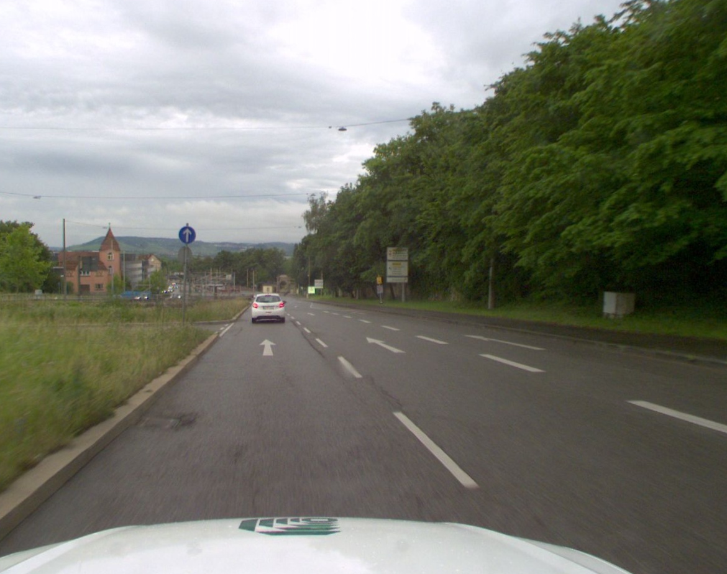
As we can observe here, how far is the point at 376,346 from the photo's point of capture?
1612 cm

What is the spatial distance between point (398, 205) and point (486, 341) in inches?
1394

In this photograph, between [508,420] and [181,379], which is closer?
[508,420]

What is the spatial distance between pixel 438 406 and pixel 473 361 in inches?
196

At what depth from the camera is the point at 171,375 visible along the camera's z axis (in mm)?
9735

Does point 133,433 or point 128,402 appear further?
point 128,402

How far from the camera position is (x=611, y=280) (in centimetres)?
2779

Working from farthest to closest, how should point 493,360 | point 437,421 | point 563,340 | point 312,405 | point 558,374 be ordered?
point 563,340, point 493,360, point 558,374, point 312,405, point 437,421

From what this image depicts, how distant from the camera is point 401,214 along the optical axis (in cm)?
5171

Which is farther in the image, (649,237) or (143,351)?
(649,237)

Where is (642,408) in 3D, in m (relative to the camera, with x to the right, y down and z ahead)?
(3.36, 1.48, 8.01)

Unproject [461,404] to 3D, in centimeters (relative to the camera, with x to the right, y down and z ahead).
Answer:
(121, 152, 811)

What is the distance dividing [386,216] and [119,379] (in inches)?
2248

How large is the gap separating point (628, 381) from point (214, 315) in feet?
74.7

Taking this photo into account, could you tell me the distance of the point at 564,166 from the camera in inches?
685

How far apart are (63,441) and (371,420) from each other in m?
3.39

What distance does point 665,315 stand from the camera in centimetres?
2150

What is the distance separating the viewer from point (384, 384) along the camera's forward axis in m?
9.84

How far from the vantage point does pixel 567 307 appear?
93.8 feet

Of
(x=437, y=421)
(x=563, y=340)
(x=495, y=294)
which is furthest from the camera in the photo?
(x=495, y=294)

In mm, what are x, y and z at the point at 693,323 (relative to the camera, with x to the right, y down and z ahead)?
(9334, 1062, 18977)

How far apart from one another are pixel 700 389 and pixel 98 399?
8.23m

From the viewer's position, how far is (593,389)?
9.38 metres
